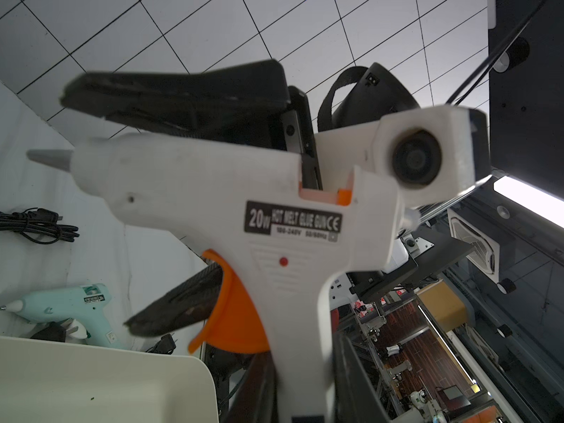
Is pixel column 183, row 384 out past 0.8 m from the camera? (Y/N)

N

Tell me how far it is between pixel column 273, row 254 and pixel column 168, row 139. In m, please. No need to be exact.

The Euclidean distance from pixel column 273, row 254 to pixel column 168, row 139 measures 0.05 m.

pixel column 304, row 16 or pixel column 273, row 254 nearer to camera

Measured from the camera, the closer of pixel column 304, row 16 and pixel column 273, row 254 is pixel column 273, row 254.

How far back from the lens is pixel column 168, row 139? In m, please. No need to be exact.

Relative to the camera, pixel column 168, row 139 sits at a depth of 0.08 m.

Depth of pixel column 80, row 316 from the viewer? In m, please. No need to be exact.

The distance between the lens and pixel column 80, row 316 is 0.33 m.

Say which is nearer to the lens: pixel column 143, row 45 or pixel column 292, row 378.

Between pixel column 143, row 45 and pixel column 292, row 378, the lens is nearest to pixel column 292, row 378.

